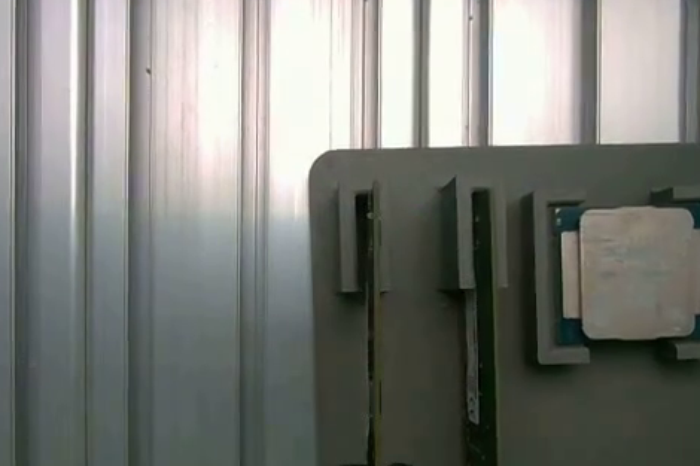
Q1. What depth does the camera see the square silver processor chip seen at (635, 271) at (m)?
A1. 0.190 metres

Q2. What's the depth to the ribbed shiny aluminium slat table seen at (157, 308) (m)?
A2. 0.207 metres

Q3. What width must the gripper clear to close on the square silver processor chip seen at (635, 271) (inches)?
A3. 1.5 inches

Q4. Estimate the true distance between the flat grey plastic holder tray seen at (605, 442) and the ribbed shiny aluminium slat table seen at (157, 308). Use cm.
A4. 16.4 centimetres

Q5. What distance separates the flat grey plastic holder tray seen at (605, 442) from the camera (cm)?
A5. 20.4 centimetres

